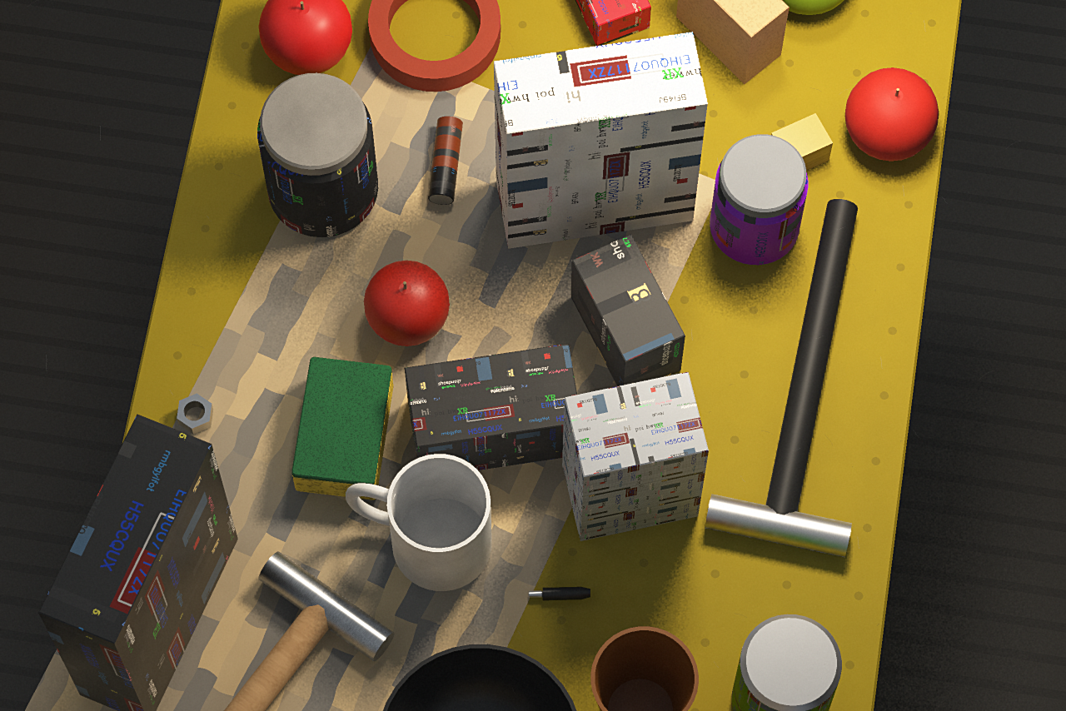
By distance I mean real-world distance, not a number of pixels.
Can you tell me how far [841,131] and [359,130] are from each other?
1.349 feet

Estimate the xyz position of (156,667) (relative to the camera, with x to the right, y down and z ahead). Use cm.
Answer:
(-27.9, 23.1, 229.5)

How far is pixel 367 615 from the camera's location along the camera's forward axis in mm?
2357

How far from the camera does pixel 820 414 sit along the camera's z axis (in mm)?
2440

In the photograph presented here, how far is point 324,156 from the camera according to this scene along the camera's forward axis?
2379mm

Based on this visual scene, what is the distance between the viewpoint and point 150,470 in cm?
219.1

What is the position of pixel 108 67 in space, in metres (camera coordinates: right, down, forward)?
(-0.479, -0.325, 3.502)

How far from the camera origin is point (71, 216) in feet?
11.267

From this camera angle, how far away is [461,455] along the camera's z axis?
2384 millimetres

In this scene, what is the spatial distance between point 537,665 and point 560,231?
1.218ft

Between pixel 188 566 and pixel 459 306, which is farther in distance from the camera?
pixel 459 306

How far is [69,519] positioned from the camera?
10.843 feet

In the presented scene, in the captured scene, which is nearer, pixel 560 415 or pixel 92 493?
pixel 560 415

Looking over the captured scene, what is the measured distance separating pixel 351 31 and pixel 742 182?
359mm

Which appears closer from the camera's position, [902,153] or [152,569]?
[152,569]

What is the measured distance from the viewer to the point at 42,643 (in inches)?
128.14

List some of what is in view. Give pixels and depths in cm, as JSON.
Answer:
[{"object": "box", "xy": [634, 455], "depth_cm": 226.6}, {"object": "battery", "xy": [445, 160], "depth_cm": 249.7}]

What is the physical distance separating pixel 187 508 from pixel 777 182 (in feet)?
1.753
